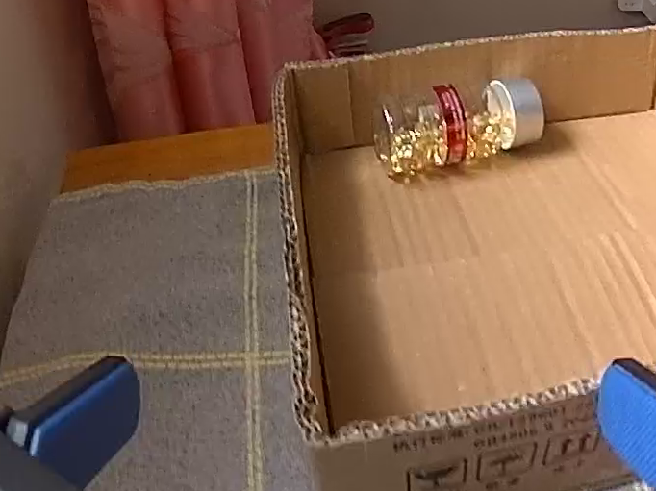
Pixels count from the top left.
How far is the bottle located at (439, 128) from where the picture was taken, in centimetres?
From the viewpoint of this photo, the bottle located at (439, 128) is 38 cm away.
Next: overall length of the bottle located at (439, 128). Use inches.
Physically, the bottle located at (439, 128) is about 4 in in length.
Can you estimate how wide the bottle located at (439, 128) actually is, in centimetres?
The width across the bottle located at (439, 128) works out to 4 cm.
